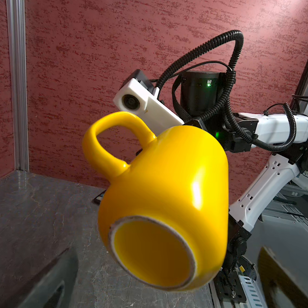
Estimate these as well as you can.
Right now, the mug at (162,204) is 1 in from the gripper tips.
